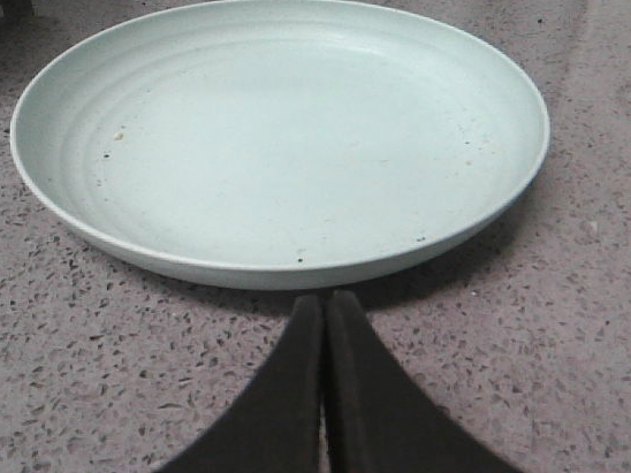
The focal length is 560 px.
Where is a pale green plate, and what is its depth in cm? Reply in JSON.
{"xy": [278, 142], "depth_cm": 23.9}
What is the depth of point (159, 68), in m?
0.278
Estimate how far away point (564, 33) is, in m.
0.342
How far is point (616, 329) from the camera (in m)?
0.168
